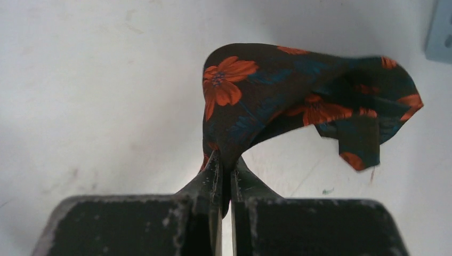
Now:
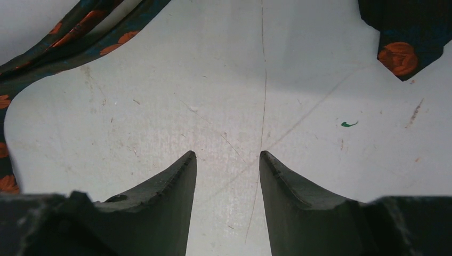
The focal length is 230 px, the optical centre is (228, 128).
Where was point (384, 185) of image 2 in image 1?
hidden
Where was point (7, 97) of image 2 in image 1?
hidden
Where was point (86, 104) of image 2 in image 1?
hidden
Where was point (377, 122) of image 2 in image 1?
[347, 185]
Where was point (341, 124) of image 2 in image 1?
[322, 192]
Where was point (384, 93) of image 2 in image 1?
[348, 166]
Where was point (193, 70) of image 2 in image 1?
hidden
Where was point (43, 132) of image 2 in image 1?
hidden
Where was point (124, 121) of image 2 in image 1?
hidden
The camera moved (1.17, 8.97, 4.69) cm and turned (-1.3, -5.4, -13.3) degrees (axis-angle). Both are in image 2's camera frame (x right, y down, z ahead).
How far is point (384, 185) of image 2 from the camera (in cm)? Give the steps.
Match in image 1: hidden, so can't triangulate
Depth by eye ≈ 20.0 cm
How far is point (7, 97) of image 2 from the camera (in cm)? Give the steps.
Match in image 1: hidden, so can't triangulate
Depth by eye ≈ 23.7 cm
